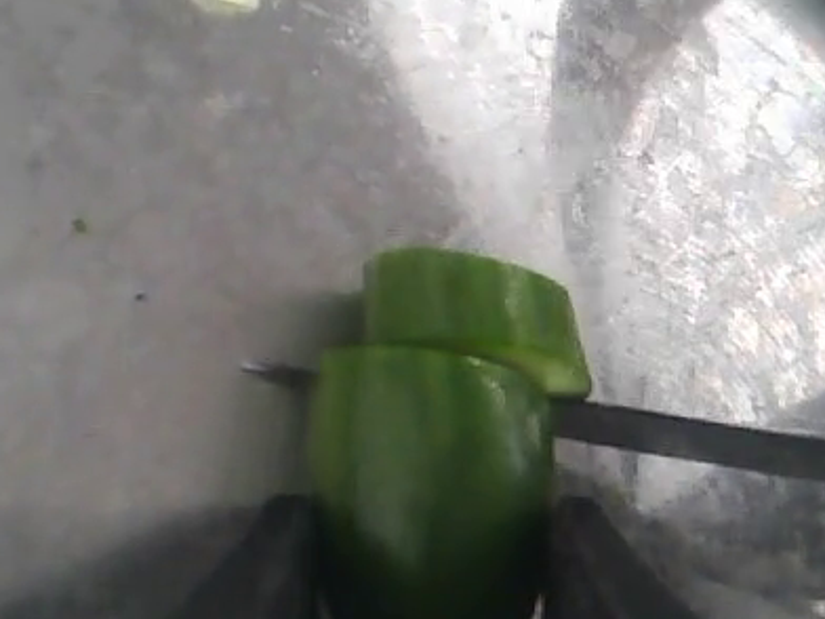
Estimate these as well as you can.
the cut slice @ (474, 310) distance (gripper tips) - 3 cm
Vertical end effector aim correction toward the dark green vegetable @ (432, 510) (wrist cam) - up
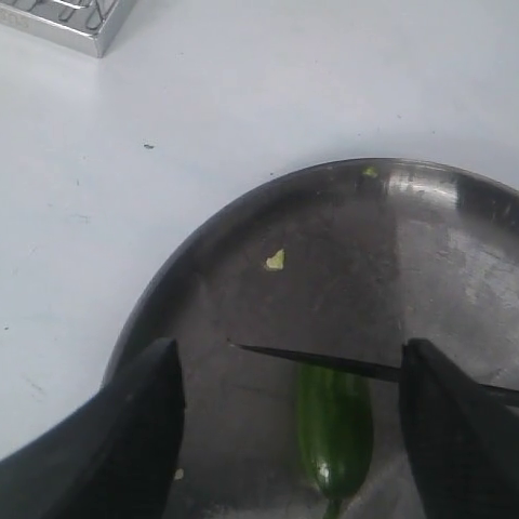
the green vegetable @ (333, 431) distance (gripper tips) - 9 cm
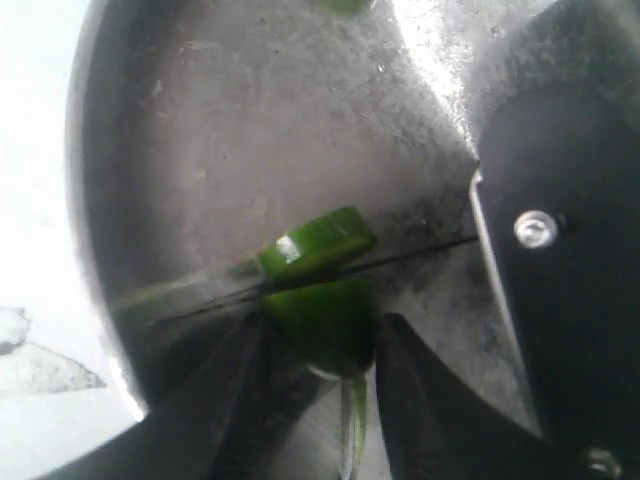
the vegetable @ (336, 320) distance (gripper tips) - 1 cm
